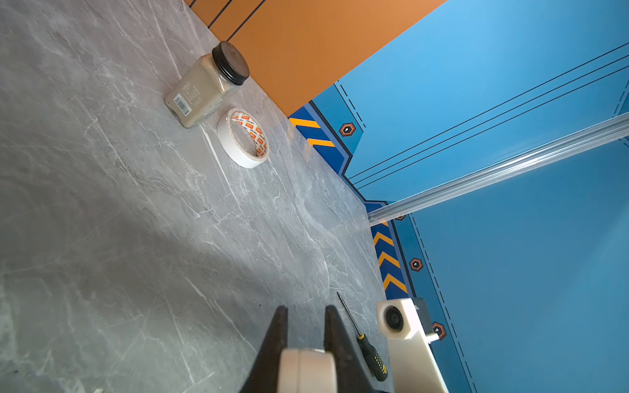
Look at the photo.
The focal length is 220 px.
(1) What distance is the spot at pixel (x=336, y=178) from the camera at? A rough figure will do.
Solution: Approximately 74 centimetres.
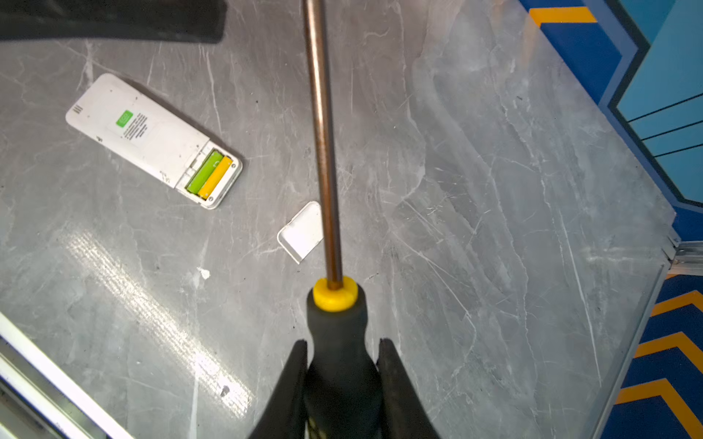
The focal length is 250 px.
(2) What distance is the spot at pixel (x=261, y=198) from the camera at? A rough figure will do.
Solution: Approximately 26 centimetres.
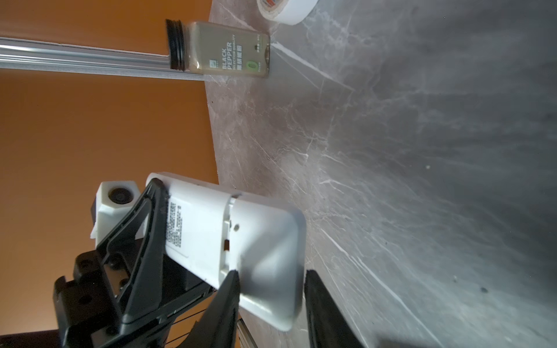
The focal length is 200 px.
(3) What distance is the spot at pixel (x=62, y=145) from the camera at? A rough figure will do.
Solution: Approximately 46 centimetres.
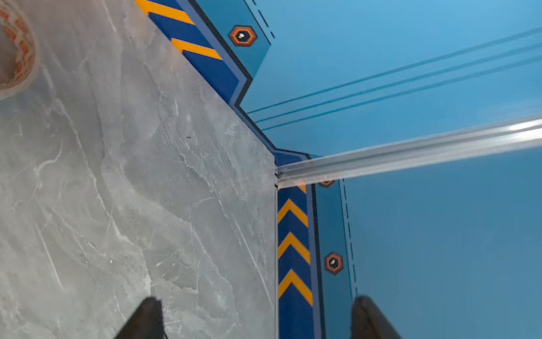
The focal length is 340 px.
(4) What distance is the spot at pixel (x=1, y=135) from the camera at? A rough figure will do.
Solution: Approximately 28 centimetres.
